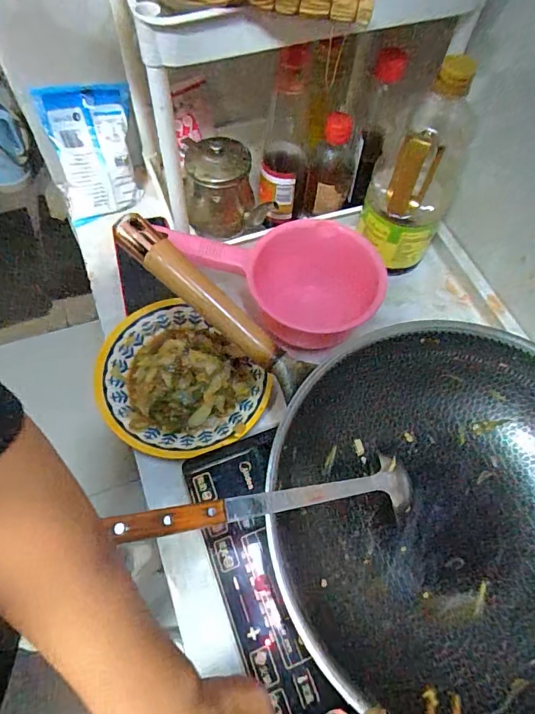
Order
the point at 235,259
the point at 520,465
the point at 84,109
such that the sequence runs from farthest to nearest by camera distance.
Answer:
1. the point at 84,109
2. the point at 235,259
3. the point at 520,465

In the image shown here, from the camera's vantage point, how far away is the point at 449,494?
0.445m

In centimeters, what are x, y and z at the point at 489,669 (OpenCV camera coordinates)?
(17.7, 24.9, 35.9)

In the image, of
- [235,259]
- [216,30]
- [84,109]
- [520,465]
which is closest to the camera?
[216,30]

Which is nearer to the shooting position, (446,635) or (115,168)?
(446,635)

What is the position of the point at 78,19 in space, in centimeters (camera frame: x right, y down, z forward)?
(-21.0, -37.6, 50.2)

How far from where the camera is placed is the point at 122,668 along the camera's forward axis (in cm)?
23.1

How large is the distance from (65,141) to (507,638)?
0.729 metres

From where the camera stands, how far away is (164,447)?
48.2 cm

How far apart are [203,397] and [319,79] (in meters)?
0.451

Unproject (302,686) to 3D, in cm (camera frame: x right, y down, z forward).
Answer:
(2.9, 26.8, 36.6)

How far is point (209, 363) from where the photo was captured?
505 millimetres

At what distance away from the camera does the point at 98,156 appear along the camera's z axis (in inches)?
23.84

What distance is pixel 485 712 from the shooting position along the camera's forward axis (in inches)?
13.06

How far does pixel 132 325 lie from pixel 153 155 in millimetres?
285

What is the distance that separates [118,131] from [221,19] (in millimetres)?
297

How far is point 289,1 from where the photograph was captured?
345mm

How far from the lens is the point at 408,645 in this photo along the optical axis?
369 millimetres

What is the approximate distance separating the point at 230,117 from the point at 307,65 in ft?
0.513

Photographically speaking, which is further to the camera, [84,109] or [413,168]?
[84,109]

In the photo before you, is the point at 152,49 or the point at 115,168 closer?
the point at 152,49

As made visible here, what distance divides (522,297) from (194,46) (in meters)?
0.443

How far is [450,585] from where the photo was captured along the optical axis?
0.404 meters
